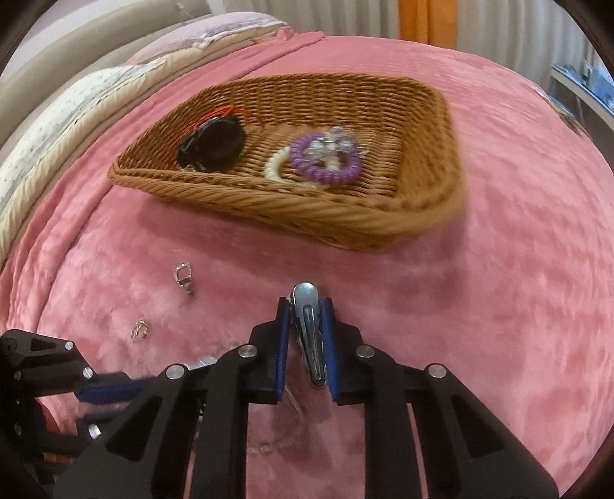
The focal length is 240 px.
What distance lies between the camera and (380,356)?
75 millimetres

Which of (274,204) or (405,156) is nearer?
(274,204)

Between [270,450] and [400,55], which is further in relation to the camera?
[400,55]

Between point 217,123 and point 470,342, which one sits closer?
point 470,342

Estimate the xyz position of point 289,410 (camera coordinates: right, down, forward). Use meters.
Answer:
(-0.008, 0.080, 0.098)

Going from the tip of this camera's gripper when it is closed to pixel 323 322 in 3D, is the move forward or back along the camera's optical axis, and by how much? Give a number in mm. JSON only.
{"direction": "back", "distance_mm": 28}

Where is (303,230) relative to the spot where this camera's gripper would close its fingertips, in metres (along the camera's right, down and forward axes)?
(-0.003, -0.049, 0.019)

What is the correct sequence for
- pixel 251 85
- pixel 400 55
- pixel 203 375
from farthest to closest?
pixel 400 55 → pixel 251 85 → pixel 203 375

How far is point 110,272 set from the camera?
0.547 ft

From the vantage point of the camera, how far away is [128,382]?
3.45 inches

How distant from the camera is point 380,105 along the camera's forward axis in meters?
0.191

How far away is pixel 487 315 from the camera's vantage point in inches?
4.13

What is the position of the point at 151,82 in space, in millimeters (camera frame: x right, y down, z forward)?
(-408, -439, 402)

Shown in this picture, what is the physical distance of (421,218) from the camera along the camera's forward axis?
0.265 ft

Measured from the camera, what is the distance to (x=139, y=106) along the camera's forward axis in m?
0.391

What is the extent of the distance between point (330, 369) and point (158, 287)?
14.3 centimetres

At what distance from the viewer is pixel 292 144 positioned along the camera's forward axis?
6.13 inches

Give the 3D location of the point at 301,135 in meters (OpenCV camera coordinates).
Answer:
(-0.005, -0.113, 0.216)

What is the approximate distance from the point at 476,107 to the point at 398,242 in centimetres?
31.8

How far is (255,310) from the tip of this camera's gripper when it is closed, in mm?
31

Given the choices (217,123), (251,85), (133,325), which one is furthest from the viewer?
(251,85)

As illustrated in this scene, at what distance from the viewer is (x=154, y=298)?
14.6cm

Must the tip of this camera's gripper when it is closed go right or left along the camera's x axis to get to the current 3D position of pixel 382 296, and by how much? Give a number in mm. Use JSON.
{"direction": "right", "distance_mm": 41}

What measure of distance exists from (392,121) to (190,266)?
0.217m

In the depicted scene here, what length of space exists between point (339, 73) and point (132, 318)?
287mm

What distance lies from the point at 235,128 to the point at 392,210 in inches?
6.10

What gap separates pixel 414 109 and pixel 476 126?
0.129 m
